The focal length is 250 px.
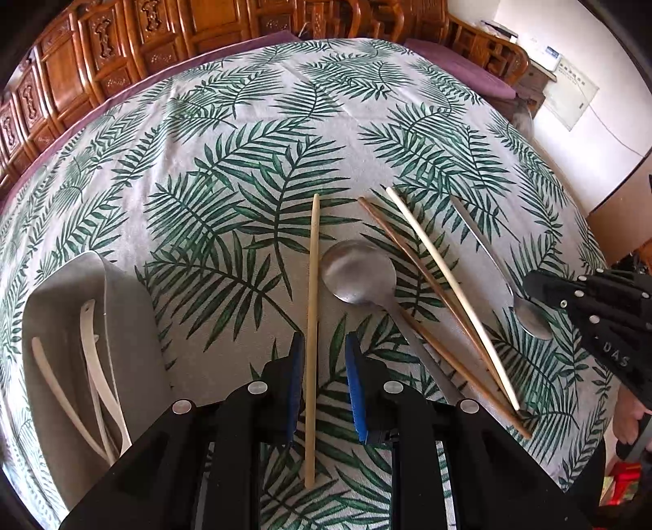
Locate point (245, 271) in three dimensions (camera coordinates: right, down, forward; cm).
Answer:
(-5.1, -0.4, 15.6)

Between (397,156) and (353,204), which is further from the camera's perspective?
(397,156)

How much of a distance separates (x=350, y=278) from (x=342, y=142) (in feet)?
0.449

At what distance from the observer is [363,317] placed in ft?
0.490

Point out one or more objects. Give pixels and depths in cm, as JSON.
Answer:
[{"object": "cream chopstick", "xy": [454, 285], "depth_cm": 15.5}, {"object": "grey tray", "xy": [122, 309], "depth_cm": 10.3}, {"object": "large metal spoon", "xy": [359, 270], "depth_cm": 15.2}, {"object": "pale bamboo chopstick", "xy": [312, 309], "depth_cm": 14.8}]

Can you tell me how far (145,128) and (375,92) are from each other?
306 mm

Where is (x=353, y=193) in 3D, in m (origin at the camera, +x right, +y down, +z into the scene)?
(0.021, -0.064, 0.184)

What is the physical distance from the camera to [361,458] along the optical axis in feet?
0.386

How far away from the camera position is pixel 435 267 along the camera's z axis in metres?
0.164

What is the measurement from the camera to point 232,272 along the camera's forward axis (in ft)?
0.511

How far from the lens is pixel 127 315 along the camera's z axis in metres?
0.107

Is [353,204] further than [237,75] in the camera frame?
No

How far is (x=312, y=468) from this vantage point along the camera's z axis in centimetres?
11.4

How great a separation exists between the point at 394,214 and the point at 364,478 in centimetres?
18.1

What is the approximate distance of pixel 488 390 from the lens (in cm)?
13.0

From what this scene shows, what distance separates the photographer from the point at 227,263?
15.8cm

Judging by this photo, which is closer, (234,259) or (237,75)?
(234,259)

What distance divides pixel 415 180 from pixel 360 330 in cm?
13.5
